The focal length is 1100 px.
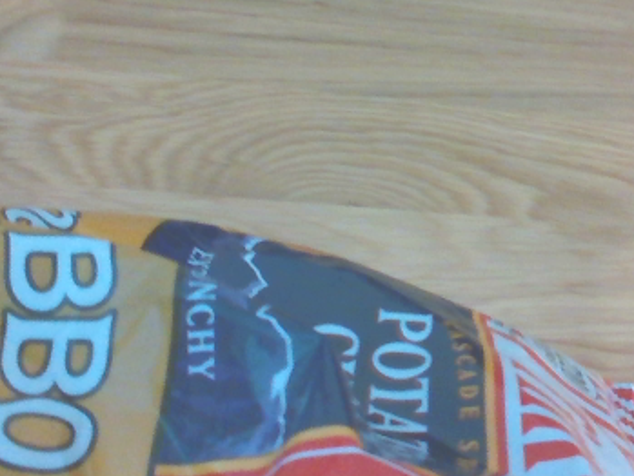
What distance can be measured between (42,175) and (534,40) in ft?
0.732

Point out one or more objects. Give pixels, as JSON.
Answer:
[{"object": "chip bag", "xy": [217, 433]}]

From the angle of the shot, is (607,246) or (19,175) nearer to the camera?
(19,175)

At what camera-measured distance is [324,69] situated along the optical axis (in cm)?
45.7

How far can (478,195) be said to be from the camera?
1.488ft

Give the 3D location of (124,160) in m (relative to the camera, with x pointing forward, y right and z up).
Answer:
(0.422, -0.073, 0.030)

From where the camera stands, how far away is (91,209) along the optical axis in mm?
414

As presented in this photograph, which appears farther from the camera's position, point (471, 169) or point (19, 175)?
point (471, 169)

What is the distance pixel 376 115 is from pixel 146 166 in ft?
0.323

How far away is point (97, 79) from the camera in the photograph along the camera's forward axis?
43.1 centimetres

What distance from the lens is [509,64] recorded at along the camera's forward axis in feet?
1.574

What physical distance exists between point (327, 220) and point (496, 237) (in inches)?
2.80

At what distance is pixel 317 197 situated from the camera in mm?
437

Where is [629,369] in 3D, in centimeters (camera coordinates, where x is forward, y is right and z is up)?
(44.3, 12.5, -5.2)

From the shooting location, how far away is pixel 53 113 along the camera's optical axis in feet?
1.385

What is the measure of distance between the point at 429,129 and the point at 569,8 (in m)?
0.100

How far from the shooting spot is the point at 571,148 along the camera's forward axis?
0.472 metres
